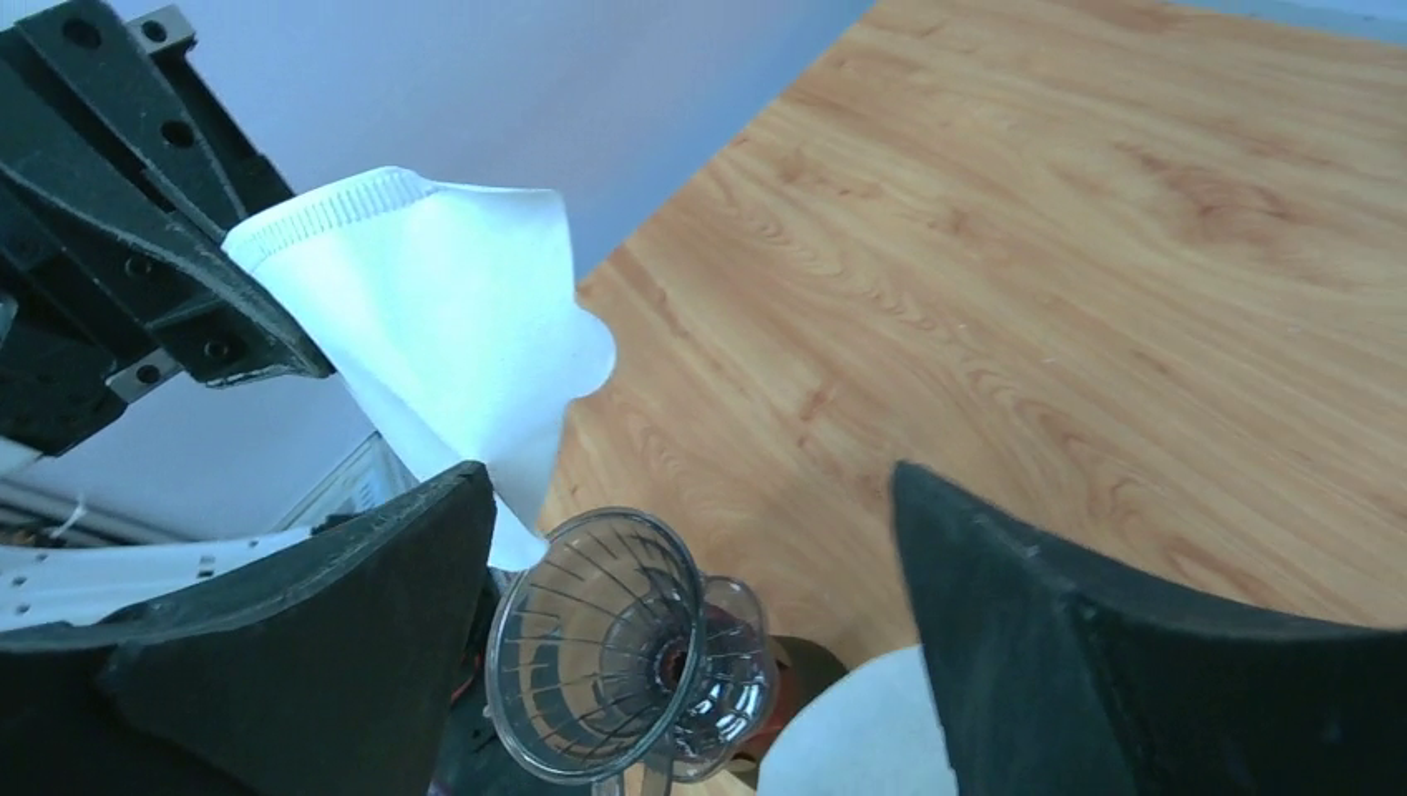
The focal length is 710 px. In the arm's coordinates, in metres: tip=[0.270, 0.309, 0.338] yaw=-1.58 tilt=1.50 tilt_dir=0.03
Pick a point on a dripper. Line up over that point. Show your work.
Dripper: at (606, 662)
Spot straight below the gripper: (965, 735)
Error right in the image ≈ -0.128 m
Error up in the image ≈ 0.018 m
Image right, in the arm's axes = (cos(yaw), sin(yaw)) = (cos(-1.58), sin(-1.58)) = (-0.009, -1.000)
Image up, in the arm's axes = (-sin(yaw), cos(yaw)) = (1.000, -0.009)
Move = error right · image right + error up · image up = -0.128 · (-0.009, -1.000) + 0.018 · (1.000, -0.009) = (0.019, 0.128) m
Goal = tip + move = (0.270, 0.309) + (0.019, 0.128) = (0.289, 0.437) m
Length of the move = √(0.019² + 0.128²) = 0.129 m
Lined up before the move (within 0.02 m)? 0.129 ≥ 0.02, so no
